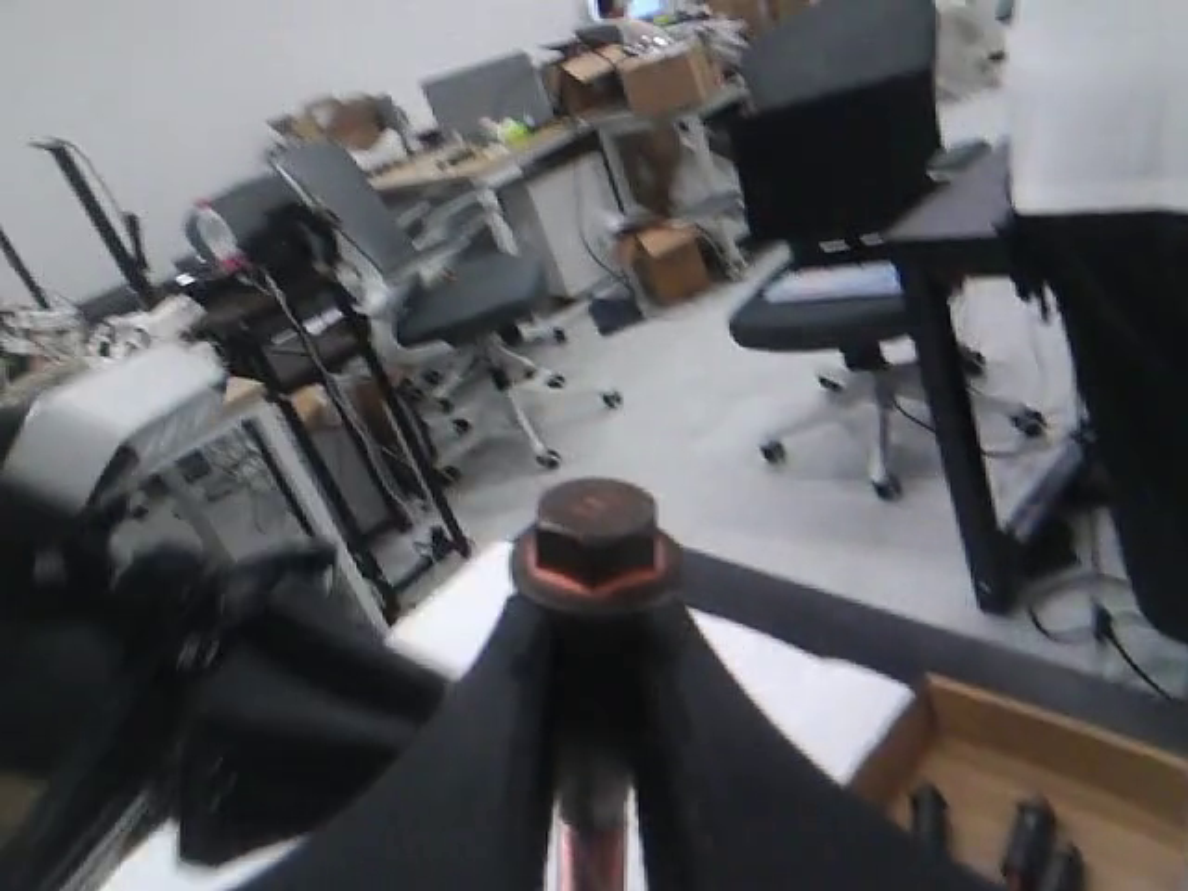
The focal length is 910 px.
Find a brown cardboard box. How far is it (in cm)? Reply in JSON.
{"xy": [665, 82], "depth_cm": 316.8}
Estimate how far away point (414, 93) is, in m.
4.360
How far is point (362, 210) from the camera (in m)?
2.599
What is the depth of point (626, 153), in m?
3.664
